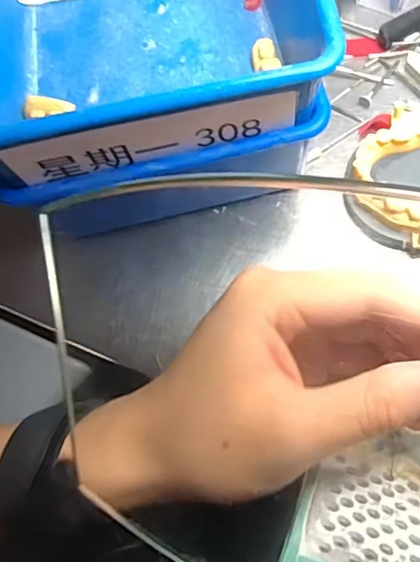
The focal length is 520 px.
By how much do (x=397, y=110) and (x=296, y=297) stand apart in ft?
0.479

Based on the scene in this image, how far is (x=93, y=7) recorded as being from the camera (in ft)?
0.962

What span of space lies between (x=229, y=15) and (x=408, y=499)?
0.250 metres

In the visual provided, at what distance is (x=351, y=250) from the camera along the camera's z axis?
0.895 feet

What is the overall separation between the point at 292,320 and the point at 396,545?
0.082 meters

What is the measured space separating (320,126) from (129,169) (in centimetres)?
8.6

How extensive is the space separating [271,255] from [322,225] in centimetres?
3.3

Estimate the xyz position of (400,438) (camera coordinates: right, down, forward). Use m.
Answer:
(0.082, 0.067, 0.228)

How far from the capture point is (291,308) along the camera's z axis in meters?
0.184

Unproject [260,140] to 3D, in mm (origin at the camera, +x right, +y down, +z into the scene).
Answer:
(22, -61, 222)

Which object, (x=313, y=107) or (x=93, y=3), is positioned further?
(x=93, y=3)

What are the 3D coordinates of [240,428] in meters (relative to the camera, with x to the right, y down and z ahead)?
(0.011, 0.048, 0.182)

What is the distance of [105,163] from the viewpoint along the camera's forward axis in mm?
219

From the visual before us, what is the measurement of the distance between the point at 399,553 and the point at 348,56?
268 mm

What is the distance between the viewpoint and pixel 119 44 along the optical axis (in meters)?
0.278

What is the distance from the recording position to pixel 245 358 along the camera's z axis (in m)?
0.187

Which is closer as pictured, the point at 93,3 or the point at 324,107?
the point at 324,107

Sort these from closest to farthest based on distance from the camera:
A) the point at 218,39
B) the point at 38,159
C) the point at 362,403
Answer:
the point at 362,403 → the point at 38,159 → the point at 218,39

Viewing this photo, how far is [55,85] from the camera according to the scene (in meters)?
0.276

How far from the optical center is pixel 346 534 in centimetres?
18.5

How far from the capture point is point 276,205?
0.282 metres

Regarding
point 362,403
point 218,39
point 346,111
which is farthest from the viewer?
point 346,111

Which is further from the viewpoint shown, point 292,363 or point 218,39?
point 218,39
